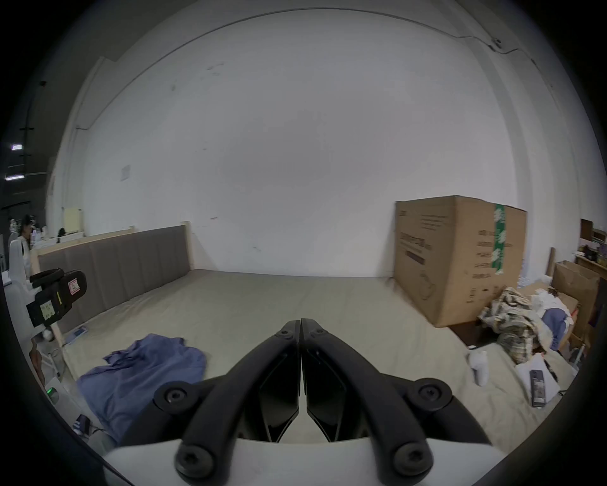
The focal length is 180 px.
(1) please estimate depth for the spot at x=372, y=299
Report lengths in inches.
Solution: 32.1 inches
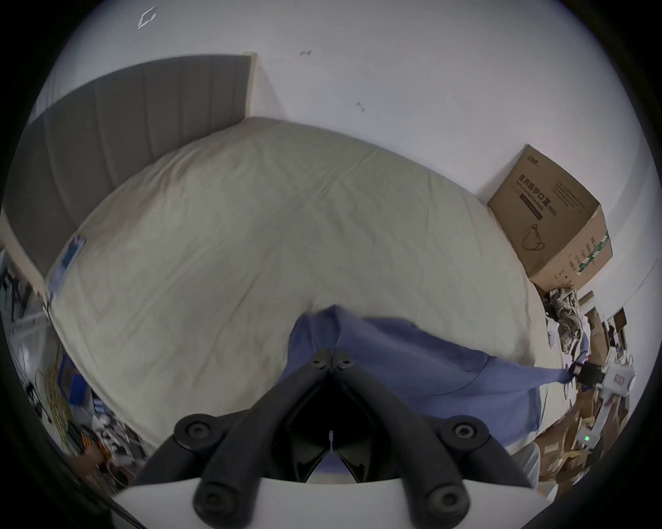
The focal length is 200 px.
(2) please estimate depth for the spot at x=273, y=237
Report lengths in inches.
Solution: 12.6 inches
